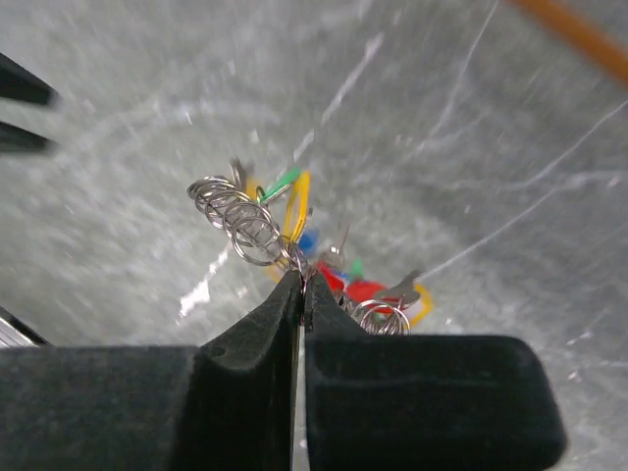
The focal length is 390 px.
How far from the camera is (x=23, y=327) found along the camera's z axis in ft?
1.233

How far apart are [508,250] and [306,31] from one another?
28.5cm

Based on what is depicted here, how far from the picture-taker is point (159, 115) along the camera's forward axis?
371mm

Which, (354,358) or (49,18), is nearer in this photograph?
(354,358)

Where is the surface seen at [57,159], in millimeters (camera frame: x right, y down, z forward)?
(-258, -72, 373)

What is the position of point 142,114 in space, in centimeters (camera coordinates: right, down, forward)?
(-17.3, -11.5, 37.1)

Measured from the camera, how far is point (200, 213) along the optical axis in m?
0.371

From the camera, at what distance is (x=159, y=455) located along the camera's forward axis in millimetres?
35

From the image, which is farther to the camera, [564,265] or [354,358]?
[564,265]

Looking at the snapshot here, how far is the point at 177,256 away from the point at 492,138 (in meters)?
0.322

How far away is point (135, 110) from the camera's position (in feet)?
1.219

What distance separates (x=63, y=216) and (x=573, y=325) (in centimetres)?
50.5

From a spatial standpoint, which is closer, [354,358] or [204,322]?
[354,358]

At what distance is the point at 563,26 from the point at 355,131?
220mm

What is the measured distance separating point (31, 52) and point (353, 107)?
31.9 centimetres

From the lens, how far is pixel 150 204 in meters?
0.372

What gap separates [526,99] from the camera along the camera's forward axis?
36.4 cm

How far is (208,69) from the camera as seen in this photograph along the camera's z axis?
0.370 metres

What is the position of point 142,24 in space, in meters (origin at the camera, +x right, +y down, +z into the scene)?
(-0.173, -0.203, 0.371)

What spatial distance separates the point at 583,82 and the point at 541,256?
0.558 ft

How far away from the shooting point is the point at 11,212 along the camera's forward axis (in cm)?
37.5
